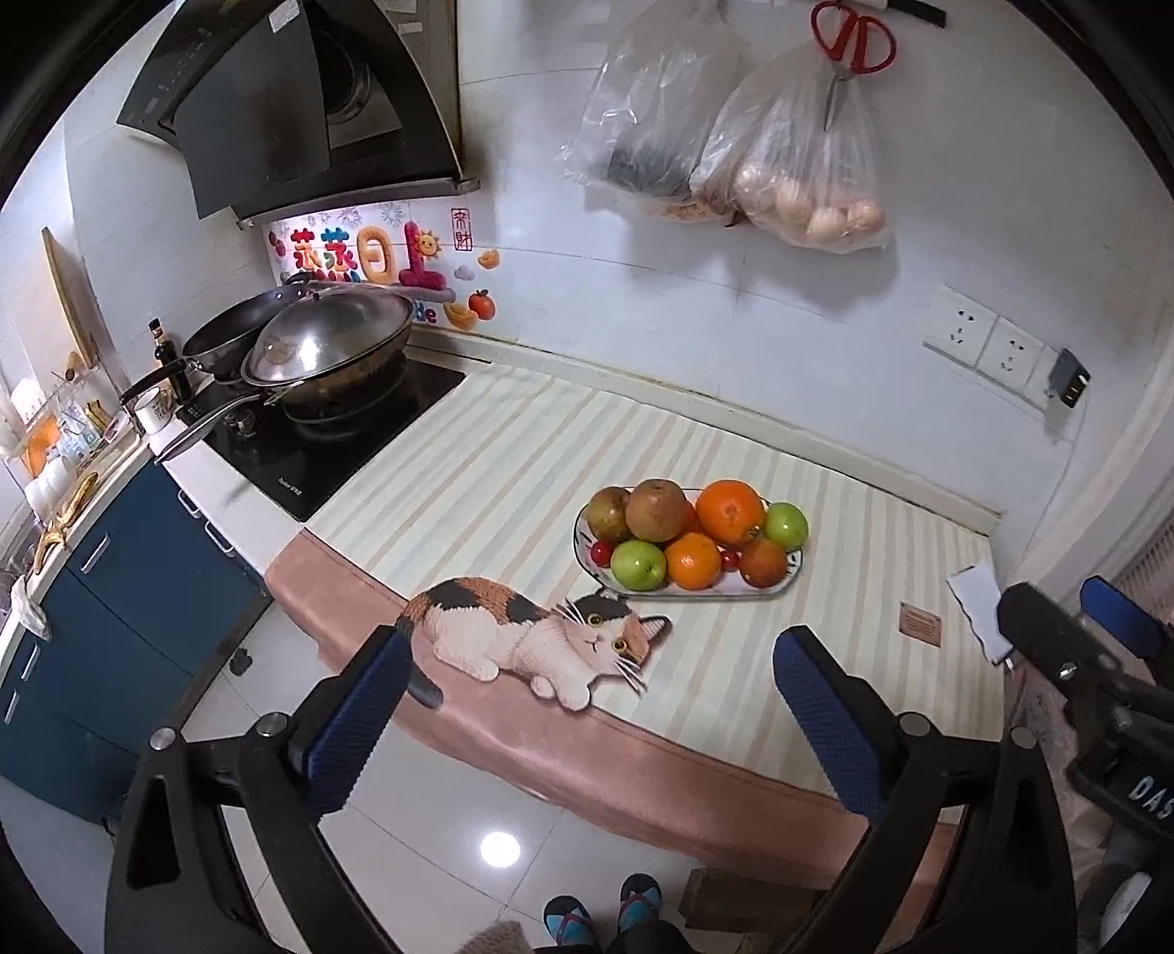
Work out the camera-relative left/right, up/down and forward/back move that takes the printed cat located at x=483, y=627 to the spot where the green apple located at x=637, y=561 is.
Answer:
16.5 centimeters to the right, then 7.6 centimeters up, then 1.0 centimeters back
width of the green apple less than 3 centimeters? Answer yes or no.
Answer:
no
